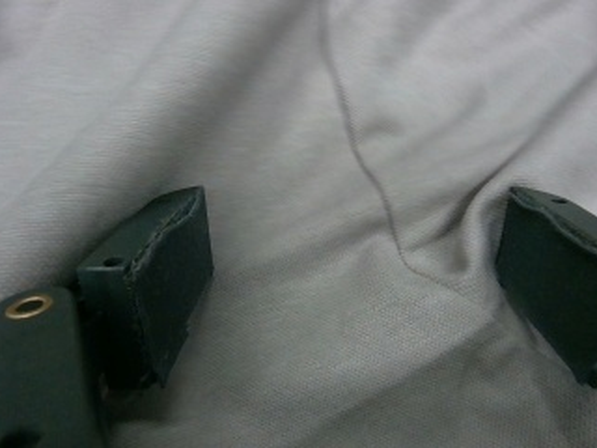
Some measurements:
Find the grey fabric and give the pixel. 305,140
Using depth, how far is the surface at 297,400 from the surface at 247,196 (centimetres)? 5.4
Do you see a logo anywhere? No.
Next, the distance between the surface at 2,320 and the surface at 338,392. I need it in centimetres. 6.6
